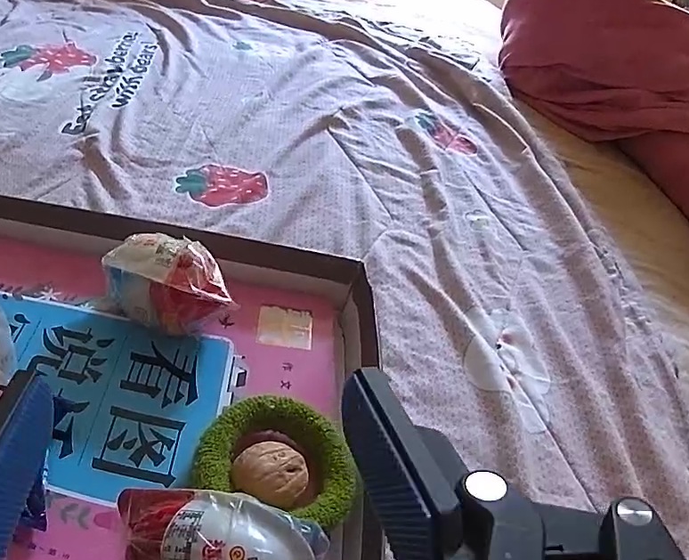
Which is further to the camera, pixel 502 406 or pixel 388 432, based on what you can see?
pixel 502 406

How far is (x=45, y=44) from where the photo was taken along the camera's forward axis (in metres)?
0.53

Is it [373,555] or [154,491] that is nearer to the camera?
[154,491]

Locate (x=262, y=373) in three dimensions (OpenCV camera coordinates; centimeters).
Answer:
(-4.3, 5.0, 28.9)

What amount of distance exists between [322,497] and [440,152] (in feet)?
1.29

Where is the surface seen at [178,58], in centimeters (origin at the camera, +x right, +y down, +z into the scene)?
(-18.2, -25.5, 56.8)

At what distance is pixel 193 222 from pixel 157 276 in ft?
0.42

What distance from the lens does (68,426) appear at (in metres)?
0.23

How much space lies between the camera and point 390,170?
49.4 centimetres

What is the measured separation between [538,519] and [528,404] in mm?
260

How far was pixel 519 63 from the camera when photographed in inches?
30.24

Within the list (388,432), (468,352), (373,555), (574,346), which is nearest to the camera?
(388,432)

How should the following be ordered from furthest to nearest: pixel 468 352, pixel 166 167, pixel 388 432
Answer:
pixel 166 167
pixel 468 352
pixel 388 432

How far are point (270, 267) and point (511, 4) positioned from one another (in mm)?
709

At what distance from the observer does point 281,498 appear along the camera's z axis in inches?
8.44

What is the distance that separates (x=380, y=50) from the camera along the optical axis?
733 mm

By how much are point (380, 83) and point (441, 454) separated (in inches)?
23.64

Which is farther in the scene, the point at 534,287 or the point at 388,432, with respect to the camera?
the point at 534,287

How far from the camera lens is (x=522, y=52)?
76.3cm

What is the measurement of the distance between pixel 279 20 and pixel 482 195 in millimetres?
451

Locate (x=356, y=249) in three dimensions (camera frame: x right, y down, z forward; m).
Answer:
(0.009, -0.022, 0.400)

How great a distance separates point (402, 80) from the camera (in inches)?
24.77

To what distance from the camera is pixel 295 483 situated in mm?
220
